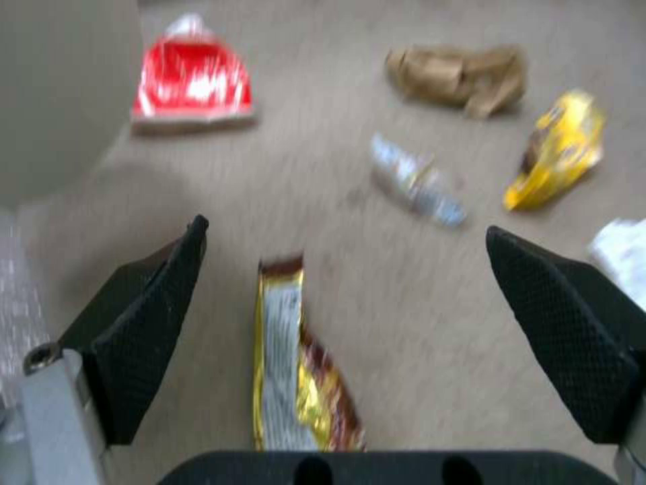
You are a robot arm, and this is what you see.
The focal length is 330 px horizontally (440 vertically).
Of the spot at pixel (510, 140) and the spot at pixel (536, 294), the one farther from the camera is the spot at pixel (510, 140).
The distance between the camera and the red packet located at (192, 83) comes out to 39.9 centimeters.
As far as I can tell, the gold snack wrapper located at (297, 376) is 22.6 centimeters from the camera.
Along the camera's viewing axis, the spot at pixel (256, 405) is 21.3 centimeters out.
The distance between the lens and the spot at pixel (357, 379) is 22.5 centimeters.
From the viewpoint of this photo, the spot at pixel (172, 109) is 38.9 centimeters away.
